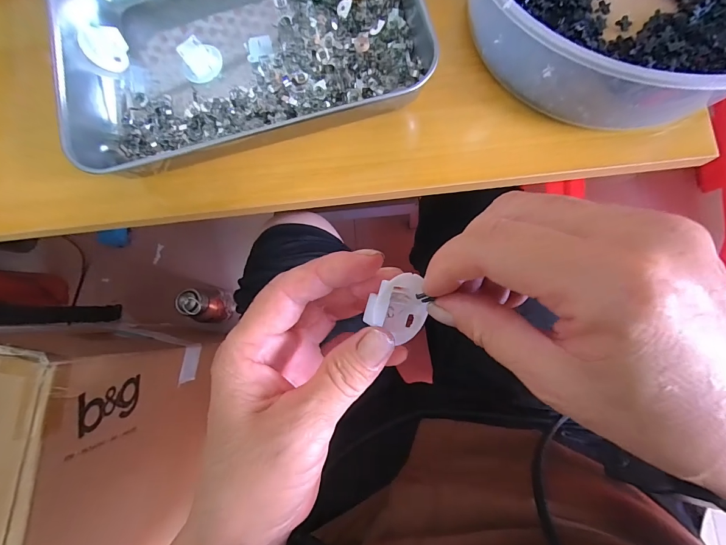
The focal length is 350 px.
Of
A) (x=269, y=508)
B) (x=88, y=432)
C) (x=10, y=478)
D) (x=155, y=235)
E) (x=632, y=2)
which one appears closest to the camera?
(x=269, y=508)

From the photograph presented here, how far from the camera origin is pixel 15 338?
0.400m

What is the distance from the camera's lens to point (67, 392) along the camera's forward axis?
1.110ft

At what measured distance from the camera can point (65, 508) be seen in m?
0.354

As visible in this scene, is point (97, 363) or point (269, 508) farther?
point (97, 363)

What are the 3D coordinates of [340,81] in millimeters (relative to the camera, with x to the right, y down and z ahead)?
(-17, -142, 264)

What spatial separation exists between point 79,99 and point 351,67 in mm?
197

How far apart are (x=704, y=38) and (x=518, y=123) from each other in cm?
12.5

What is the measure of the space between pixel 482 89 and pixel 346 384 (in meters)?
0.242

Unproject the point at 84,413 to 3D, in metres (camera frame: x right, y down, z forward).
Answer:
(-0.282, 0.142, 0.359)

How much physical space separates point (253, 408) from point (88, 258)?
2.946 ft

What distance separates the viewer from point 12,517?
30.6 centimetres

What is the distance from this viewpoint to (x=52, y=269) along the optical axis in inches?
33.66

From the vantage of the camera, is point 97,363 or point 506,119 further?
point 97,363

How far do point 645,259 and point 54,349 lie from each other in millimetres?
533

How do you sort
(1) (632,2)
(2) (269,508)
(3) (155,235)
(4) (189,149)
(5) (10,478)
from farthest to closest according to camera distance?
1. (3) (155,235)
2. (5) (10,478)
3. (1) (632,2)
4. (4) (189,149)
5. (2) (269,508)

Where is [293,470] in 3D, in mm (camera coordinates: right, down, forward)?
(-26, 72, 130)

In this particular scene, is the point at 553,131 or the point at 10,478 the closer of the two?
the point at 553,131

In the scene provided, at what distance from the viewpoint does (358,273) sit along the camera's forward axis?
14.6 centimetres

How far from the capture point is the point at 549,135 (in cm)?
27.1

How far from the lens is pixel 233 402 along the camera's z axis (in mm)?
141

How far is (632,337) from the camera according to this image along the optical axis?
0.297ft

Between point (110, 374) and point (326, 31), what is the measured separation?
40.3cm
